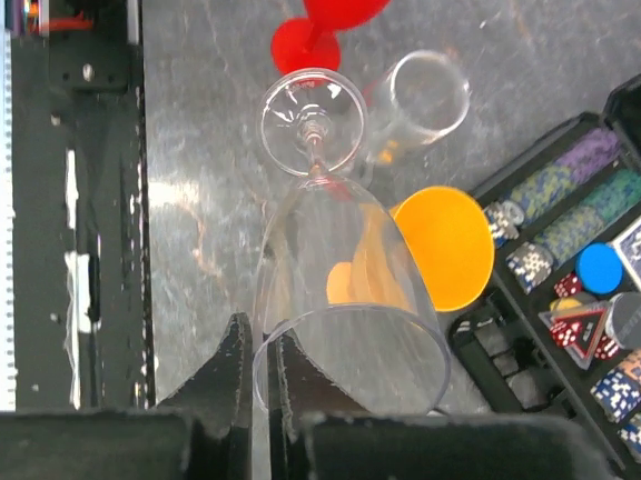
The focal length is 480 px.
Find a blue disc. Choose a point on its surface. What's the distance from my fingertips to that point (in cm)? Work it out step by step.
Where the fingertips would meet: pixel (262, 322), depth ≈ 15.0 cm
Blue disc: pixel (599, 267), depth ≈ 47.5 cm
Forward = object depth - fingertip depth = 47.5 - 15.0 = 32.5 cm
Right of the fingertips ≈ 33.1 cm
Down from the fingertips ≈ -1.8 cm
Total distance = √(forward² + right² + down²) = √(32.5² + 33.1² + (-1.8)²) = 46.4 cm
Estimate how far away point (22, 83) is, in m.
0.439
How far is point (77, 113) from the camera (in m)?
0.447
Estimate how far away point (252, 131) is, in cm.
48.1
